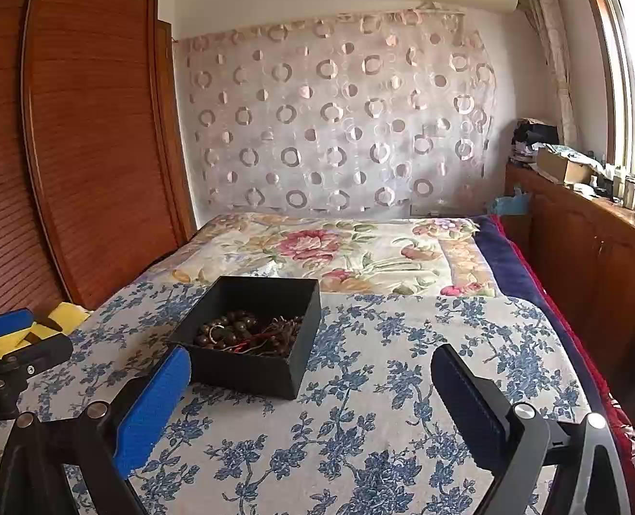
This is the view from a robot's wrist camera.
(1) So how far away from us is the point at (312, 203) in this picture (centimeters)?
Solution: About 223.1 cm
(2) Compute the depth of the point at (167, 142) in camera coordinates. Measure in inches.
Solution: About 48.9 in
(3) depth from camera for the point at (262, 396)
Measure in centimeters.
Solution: About 25.8 cm
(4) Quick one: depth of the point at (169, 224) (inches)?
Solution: About 52.5 in
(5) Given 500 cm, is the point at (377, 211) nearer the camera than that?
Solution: Yes
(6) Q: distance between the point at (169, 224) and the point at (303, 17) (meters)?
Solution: About 1.714 m
